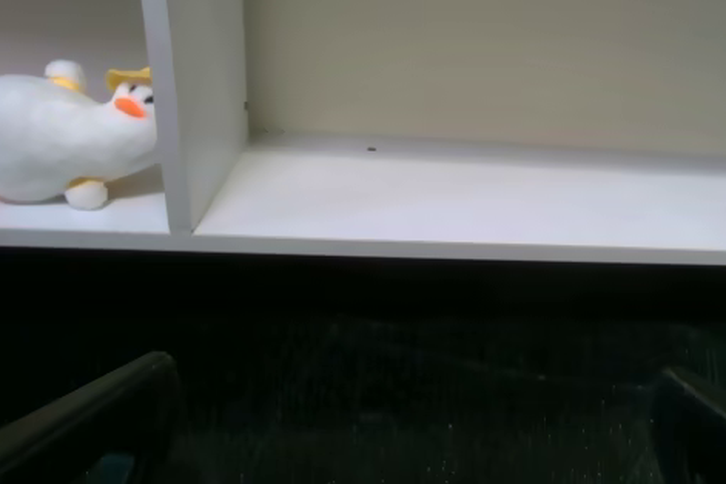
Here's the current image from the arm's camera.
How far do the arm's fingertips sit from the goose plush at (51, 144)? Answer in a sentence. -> The distance separating the goose plush at (51, 144) from the fingertips is 29.2 cm.
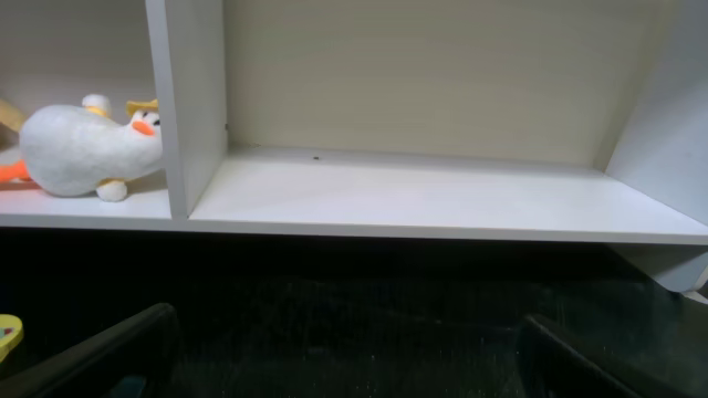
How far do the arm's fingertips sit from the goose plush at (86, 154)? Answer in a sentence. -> The distance separating the goose plush at (86, 154) from the fingertips is 29.2 cm.
